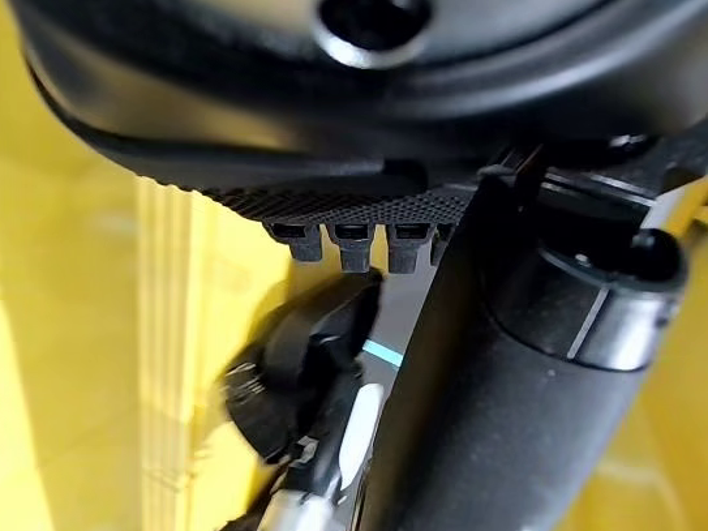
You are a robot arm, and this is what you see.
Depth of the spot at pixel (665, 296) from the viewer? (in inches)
about 2.1 inches

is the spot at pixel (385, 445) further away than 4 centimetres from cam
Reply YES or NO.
YES

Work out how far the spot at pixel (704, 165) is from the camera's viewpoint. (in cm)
about 5.8 centimetres

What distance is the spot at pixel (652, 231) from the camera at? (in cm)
about 5.8 centimetres

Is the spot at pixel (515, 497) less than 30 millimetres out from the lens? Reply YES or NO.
NO

